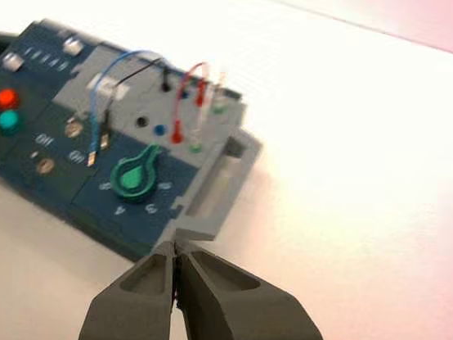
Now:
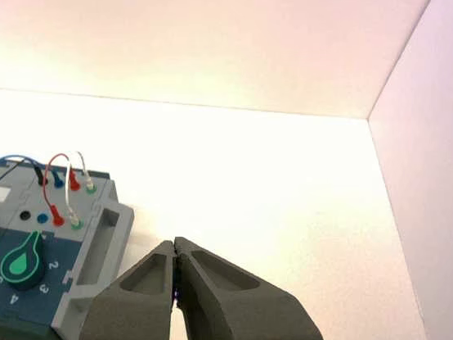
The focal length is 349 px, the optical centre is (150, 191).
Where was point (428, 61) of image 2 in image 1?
out of view
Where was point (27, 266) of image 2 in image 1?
[140, 182]
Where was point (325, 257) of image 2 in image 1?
out of view
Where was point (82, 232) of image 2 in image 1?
[200, 157]
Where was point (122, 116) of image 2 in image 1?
[260, 22]
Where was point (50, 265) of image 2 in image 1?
[160, 184]
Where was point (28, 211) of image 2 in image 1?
[145, 118]
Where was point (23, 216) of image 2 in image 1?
[139, 122]
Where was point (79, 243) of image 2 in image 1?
[196, 169]
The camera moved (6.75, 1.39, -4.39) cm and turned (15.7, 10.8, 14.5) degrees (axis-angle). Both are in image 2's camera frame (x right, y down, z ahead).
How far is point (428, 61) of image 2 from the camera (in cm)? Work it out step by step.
Same point in image 1: out of view, so can't triangulate
Depth ≈ 47.3 cm
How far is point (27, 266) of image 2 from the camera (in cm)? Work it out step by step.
Same point in image 1: (140, 182)
Lens distortion: small
Without the rotation = (140, 182) rotated by (-15.7, -10.8, -14.5) degrees = (82, 291)
Disparity in x = 82 - 27 = 55 px
Pixels from centre = 82 - 150 = -68 px
Depth = (focal length · move right - pixels from centre · move ahead) / disparity = (349 · 6.75 - (-68) · (-4.39)) / 55 = (2355.75 - 298.52) / 55 = 2057.23 / 55 = 37.4 cm
